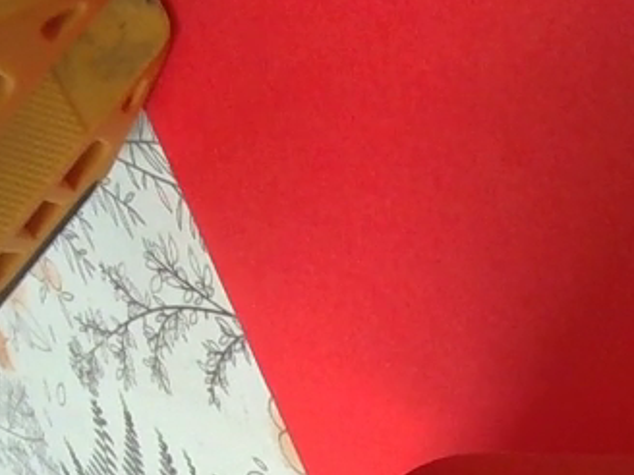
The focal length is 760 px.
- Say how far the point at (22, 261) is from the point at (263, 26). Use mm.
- Approximately 65 millimeters.
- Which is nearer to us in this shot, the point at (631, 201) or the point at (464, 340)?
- The point at (631, 201).
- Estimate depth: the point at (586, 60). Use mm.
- Approximately 73 millimeters.
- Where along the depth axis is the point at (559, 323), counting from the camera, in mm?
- Approximately 84 millimeters.
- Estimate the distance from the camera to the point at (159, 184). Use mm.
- Approximately 152 millimeters.
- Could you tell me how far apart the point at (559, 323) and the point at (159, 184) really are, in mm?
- Approximately 92 millimeters.
